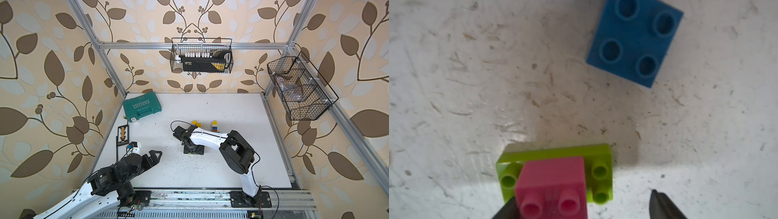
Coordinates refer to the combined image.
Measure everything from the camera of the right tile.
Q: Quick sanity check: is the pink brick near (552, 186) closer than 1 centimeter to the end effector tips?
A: No
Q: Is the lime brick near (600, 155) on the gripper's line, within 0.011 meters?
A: No
